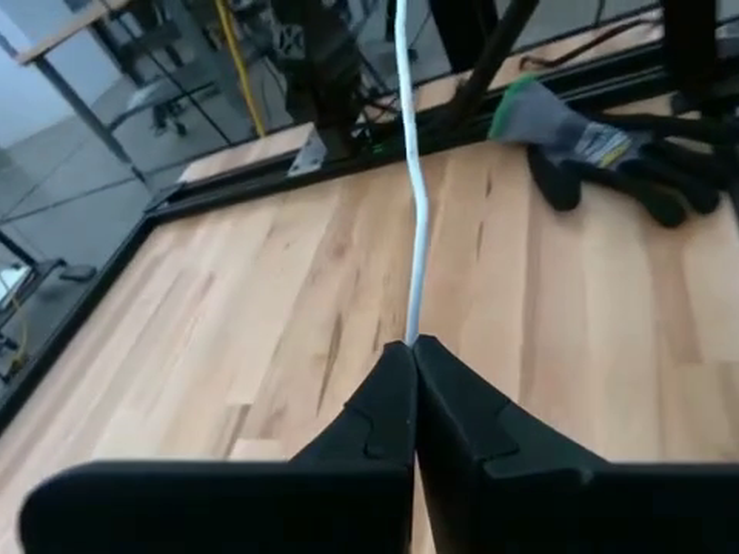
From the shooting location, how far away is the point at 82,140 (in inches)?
188.22

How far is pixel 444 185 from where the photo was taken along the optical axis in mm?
517

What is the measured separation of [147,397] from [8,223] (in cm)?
460.0

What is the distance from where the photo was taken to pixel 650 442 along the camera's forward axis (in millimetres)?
267

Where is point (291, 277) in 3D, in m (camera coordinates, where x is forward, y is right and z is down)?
(0.523, -0.082, 0.001)

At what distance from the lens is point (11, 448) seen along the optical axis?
1.729ft

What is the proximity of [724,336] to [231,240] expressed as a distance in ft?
1.717

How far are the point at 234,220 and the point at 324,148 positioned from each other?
15.5 centimetres

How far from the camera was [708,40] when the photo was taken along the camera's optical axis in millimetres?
420

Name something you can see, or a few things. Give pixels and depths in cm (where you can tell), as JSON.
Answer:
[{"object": "thin white cord", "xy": [414, 183]}, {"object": "grey-and-black glove", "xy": [610, 151], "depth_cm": 42.2}]

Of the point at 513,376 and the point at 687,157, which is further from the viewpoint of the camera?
the point at 687,157

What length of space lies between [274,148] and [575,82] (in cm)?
44.0

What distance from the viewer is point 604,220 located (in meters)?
0.392

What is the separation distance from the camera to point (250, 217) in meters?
0.659

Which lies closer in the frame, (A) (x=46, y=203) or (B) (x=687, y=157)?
(B) (x=687, y=157)

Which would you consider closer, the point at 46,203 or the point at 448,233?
the point at 448,233

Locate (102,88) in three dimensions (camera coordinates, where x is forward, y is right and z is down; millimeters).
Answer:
(4284, -2327, -1643)

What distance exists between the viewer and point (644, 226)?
0.371 meters
